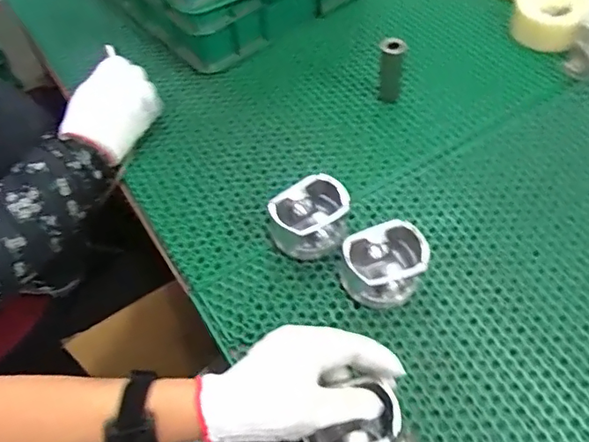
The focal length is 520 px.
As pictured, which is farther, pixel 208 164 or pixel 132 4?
pixel 132 4

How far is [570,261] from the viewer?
50.4cm

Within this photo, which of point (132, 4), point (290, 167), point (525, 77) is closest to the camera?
point (290, 167)

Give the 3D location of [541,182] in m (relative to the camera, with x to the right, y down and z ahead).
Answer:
(0.273, -0.042, 0.561)

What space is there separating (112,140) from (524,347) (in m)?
0.50

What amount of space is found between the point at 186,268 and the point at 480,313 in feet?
0.96

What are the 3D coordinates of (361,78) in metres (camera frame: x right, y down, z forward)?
(0.089, -0.189, 0.683)

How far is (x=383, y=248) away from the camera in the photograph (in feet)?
1.62

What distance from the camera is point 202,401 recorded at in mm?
378

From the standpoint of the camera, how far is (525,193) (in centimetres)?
55.4

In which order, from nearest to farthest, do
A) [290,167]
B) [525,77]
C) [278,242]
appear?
1. [278,242]
2. [290,167]
3. [525,77]

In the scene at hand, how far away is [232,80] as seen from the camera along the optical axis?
0.70 meters

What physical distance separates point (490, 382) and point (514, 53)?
47.2cm

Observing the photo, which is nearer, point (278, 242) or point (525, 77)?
point (278, 242)

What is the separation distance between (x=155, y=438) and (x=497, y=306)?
12.58 inches

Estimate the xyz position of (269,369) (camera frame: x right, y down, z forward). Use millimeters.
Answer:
(-19, 113, 393)

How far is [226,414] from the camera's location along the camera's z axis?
0.37 metres

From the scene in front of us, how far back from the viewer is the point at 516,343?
45.8 cm

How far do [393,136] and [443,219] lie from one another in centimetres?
13.6

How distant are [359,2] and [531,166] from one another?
1.293ft

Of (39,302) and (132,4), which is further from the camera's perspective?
(132,4)

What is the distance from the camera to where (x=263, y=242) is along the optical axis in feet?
1.77

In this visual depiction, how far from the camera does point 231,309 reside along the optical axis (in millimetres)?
501
